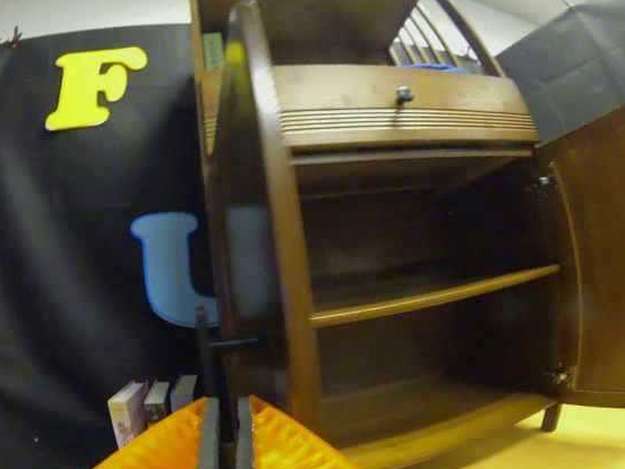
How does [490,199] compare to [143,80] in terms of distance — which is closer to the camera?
[490,199]

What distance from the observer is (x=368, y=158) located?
48.9cm

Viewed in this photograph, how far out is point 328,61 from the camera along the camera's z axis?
95.0 cm

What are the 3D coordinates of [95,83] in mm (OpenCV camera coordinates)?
(-587, -494, 804)

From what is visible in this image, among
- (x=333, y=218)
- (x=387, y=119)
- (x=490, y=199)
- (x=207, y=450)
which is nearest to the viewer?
(x=207, y=450)

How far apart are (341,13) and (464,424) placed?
1.112 meters

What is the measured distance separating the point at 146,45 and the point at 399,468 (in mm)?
1328

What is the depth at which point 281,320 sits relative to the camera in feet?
0.456

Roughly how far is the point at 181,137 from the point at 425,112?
2.026 ft

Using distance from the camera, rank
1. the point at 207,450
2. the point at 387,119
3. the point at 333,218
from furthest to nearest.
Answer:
the point at 333,218 > the point at 387,119 > the point at 207,450

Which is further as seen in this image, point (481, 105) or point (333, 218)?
point (333, 218)

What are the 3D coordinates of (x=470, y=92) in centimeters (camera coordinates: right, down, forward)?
(28.7, -26.7, 54.2)

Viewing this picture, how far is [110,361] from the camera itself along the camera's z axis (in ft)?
2.236

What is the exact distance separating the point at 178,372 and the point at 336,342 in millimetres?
373

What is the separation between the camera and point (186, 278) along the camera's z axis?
0.781m

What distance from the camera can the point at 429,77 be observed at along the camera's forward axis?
0.530 metres

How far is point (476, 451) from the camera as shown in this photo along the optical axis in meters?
0.467

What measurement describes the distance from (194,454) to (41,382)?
82.0cm

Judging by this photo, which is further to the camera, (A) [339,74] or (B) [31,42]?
(B) [31,42]

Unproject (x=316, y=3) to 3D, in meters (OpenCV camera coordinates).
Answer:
(0.051, -0.664, 0.761)

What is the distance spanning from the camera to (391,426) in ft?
2.042

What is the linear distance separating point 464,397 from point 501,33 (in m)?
2.329

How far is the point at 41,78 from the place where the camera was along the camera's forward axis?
0.751 meters
